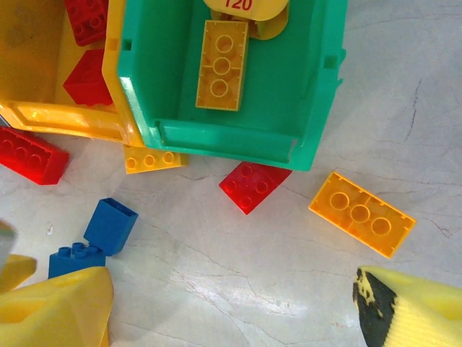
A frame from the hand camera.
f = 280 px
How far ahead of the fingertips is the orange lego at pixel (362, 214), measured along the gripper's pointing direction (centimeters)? 9.6 cm
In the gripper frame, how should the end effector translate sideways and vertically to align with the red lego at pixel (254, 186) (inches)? 0.7 in to the right and 1.1 in down
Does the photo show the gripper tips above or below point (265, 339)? above
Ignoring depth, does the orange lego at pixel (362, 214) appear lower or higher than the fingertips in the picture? higher
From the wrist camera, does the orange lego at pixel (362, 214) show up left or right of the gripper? right
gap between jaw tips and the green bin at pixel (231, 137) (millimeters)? 112 mm
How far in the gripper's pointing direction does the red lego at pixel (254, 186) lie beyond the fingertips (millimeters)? 116 mm
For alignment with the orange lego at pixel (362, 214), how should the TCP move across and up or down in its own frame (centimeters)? 9.1 cm to the right and 3.9 cm down
